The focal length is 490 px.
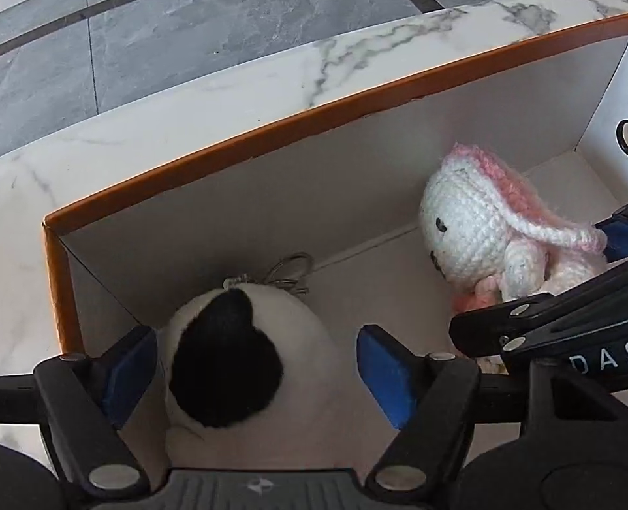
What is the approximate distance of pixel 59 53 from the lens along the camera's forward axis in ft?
3.113

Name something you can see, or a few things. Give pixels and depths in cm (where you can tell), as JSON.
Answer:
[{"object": "black-and-white plush", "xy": [242, 354]}, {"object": "orange-rimmed box", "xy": [324, 123], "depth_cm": 15.8}]

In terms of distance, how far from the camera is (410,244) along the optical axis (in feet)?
0.816

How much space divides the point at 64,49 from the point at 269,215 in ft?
3.454

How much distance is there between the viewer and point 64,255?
0.144 metres

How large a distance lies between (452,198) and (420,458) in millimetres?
141

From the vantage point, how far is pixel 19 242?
0.263 meters

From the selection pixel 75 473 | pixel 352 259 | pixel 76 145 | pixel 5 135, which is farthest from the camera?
pixel 5 135

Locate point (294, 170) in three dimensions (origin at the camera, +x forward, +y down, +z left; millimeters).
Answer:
(170, -30, 7)

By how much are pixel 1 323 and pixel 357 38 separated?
30.8cm

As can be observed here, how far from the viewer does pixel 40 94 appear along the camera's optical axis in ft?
2.916

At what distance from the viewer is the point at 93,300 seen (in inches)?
6.22

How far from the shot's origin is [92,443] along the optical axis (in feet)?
0.222

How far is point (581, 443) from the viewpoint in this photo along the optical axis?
2.59 inches

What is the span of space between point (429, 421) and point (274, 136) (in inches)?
4.12

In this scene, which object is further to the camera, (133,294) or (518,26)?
(518,26)

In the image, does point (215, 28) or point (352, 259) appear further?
point (215, 28)

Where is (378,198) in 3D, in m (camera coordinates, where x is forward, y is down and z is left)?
(0.213, -0.025, -0.028)
